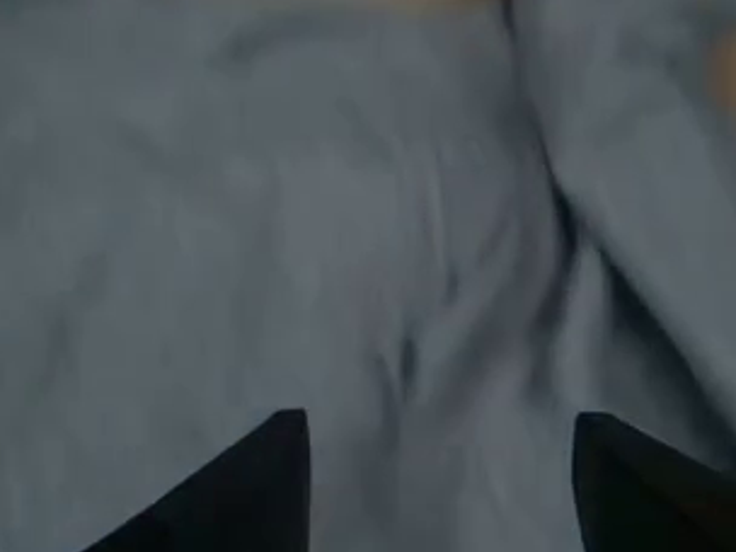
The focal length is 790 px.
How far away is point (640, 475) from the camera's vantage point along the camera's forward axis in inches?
3.23

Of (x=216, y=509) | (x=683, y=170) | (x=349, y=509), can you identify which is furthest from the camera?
(x=683, y=170)

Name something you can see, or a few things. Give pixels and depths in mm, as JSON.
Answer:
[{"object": "grey shirt", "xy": [78, 301], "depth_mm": 254}]

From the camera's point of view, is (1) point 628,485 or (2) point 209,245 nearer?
(1) point 628,485

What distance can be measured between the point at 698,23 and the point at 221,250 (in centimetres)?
22.6

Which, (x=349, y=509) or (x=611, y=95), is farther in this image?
(x=611, y=95)

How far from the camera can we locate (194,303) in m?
0.261

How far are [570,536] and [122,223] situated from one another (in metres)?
0.182

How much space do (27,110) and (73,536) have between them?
0.484 feet

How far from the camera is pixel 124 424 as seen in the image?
9.50 inches

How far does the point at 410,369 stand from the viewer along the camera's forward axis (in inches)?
10.46

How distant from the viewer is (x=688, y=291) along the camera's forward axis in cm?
29.7

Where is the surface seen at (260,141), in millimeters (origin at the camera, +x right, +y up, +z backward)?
(-39, 49, -289)

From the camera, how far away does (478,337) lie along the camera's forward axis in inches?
10.81

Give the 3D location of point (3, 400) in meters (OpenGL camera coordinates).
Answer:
(-0.111, -0.038, -0.238)

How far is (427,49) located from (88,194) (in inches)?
5.67

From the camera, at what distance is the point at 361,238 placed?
281mm

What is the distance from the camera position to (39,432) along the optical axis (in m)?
0.236
